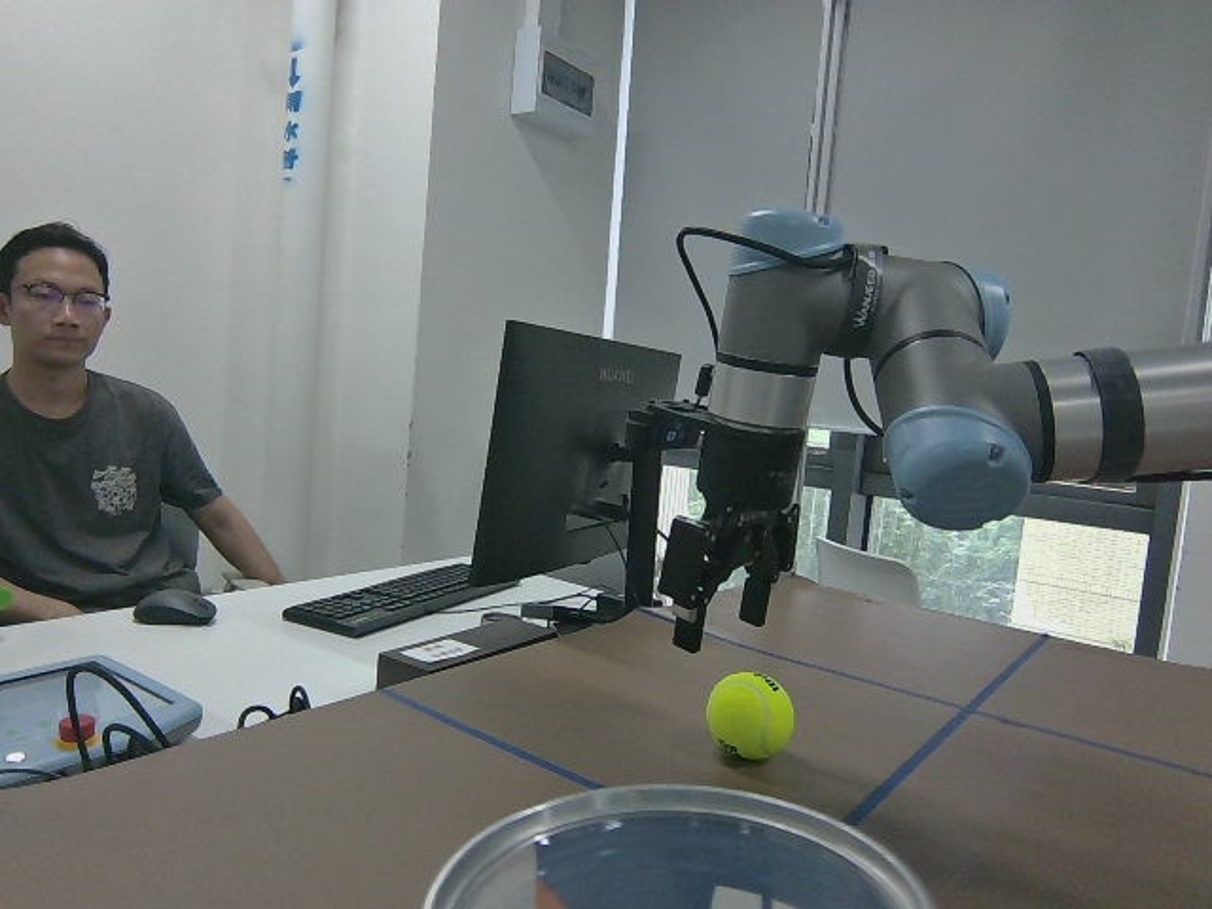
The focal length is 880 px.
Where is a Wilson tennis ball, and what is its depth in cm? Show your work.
Position in the image: (750, 714)
Endpoints: (707, 716), (794, 716)
Apparent size = 794 - 707 = 87 px
True size ~ 6.7 cm
Depth = focal length * true size / apparent size = 880 * 6.7 / 87 = 67.8 cm
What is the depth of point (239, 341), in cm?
261.5
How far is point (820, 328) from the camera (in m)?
0.587
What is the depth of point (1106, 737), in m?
0.810
